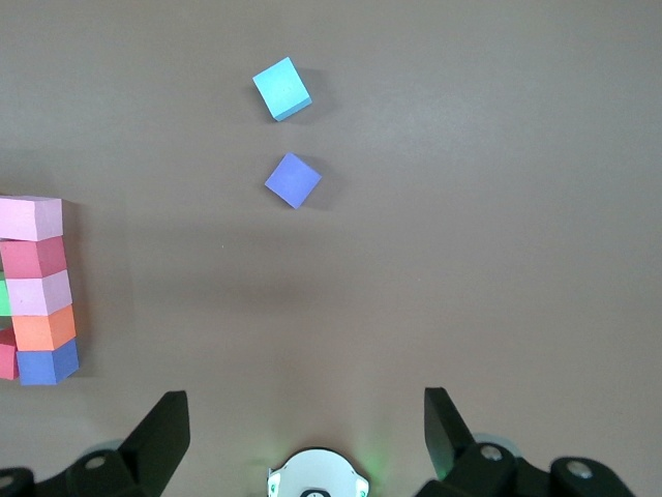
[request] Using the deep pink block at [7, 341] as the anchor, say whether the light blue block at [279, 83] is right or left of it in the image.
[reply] right
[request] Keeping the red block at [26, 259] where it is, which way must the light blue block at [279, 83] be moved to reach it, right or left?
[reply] left
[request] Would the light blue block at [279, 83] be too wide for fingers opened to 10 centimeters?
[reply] no
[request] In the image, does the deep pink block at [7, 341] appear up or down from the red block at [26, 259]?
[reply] down
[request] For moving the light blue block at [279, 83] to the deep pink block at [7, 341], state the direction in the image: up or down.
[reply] down
